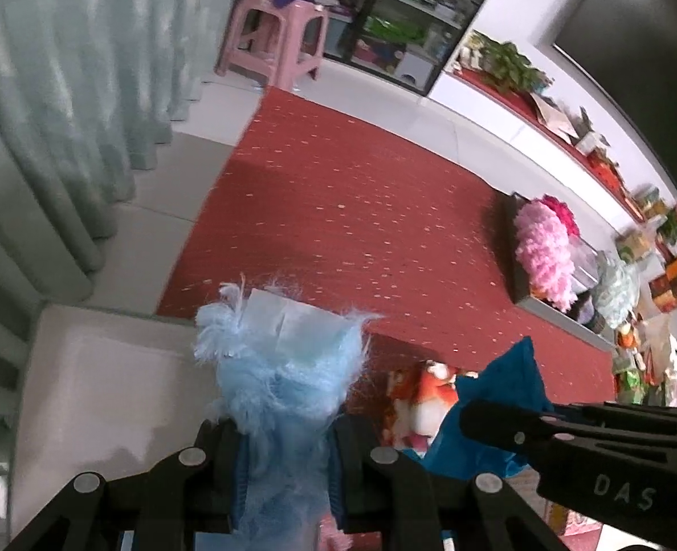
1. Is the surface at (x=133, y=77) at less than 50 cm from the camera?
no
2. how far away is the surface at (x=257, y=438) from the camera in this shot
8 cm
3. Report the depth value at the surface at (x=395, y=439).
28 cm
